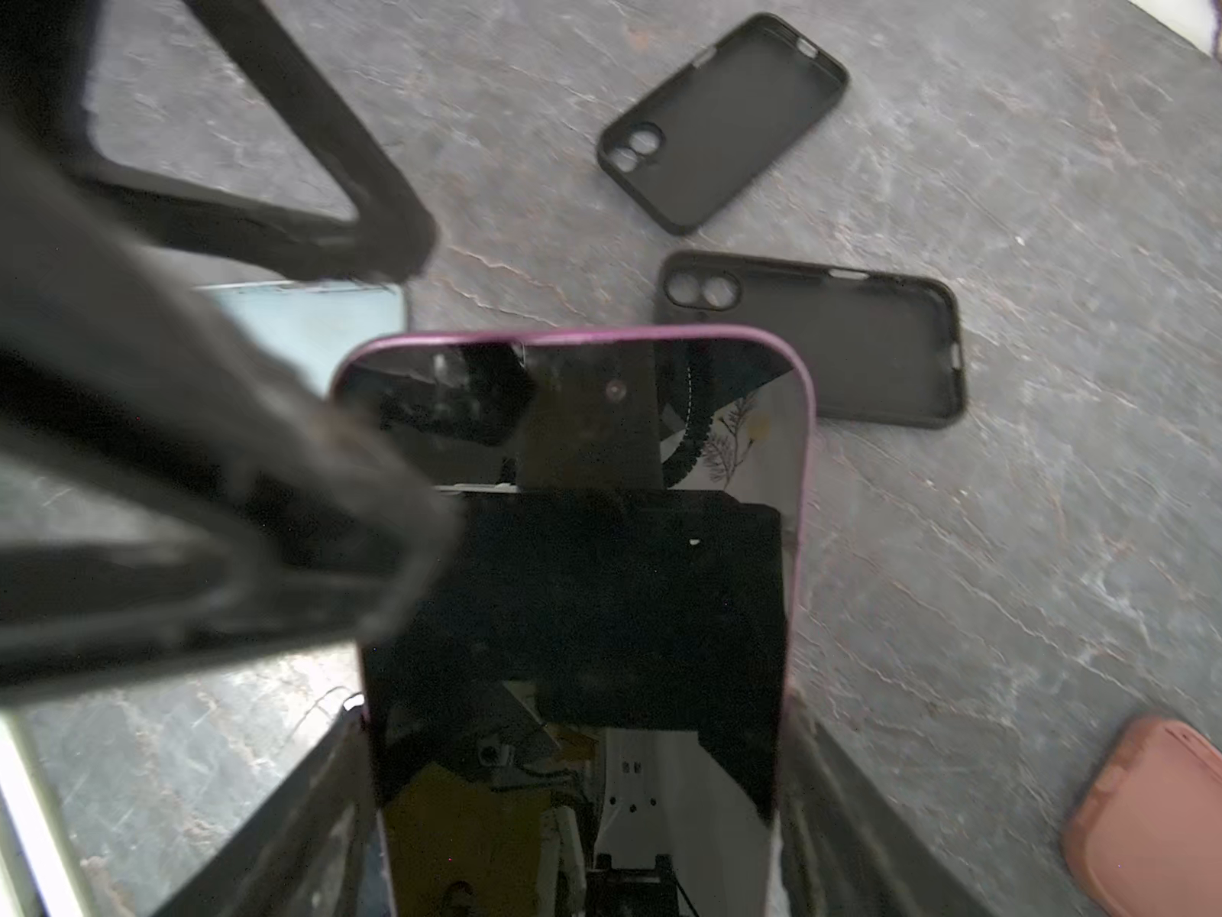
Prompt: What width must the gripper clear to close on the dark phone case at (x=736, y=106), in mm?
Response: About 79 millimeters

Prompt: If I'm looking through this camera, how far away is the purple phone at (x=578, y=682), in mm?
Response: About 93 millimeters

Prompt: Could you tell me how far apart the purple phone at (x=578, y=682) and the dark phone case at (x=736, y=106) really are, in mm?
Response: About 319 millimeters

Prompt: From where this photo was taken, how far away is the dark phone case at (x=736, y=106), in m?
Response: About 0.30 meters

